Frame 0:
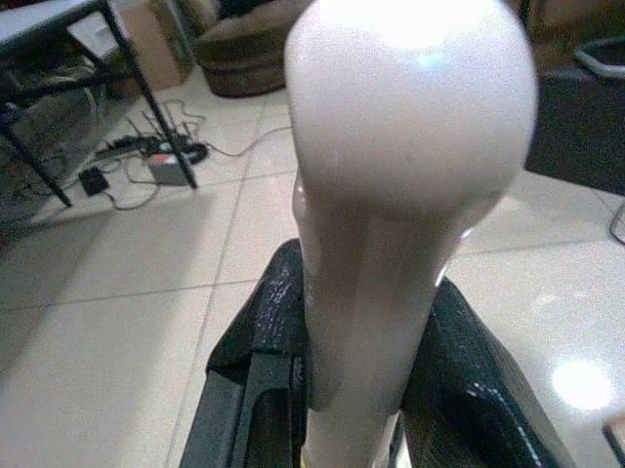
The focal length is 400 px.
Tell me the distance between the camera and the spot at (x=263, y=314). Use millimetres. about 64 mm
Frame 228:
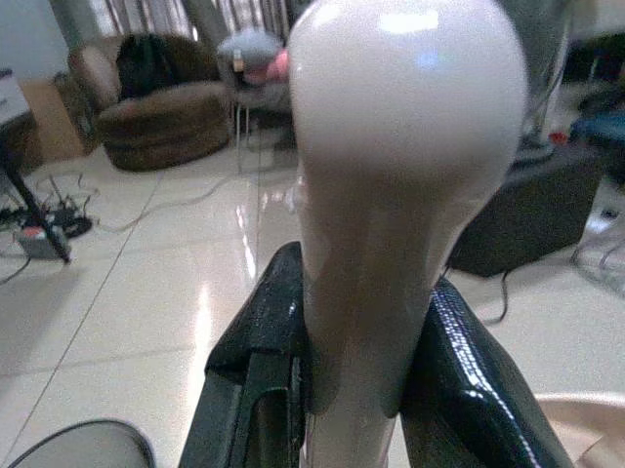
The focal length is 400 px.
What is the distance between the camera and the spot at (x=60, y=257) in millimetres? about 1287 mm
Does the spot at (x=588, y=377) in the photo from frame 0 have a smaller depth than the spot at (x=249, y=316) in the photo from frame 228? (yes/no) no
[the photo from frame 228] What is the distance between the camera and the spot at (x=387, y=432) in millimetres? about 84 mm
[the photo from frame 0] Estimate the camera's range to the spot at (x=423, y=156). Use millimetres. about 53 mm
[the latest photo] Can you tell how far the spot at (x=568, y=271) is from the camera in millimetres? about 1003 mm
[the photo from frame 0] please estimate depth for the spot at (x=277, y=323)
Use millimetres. about 62 mm
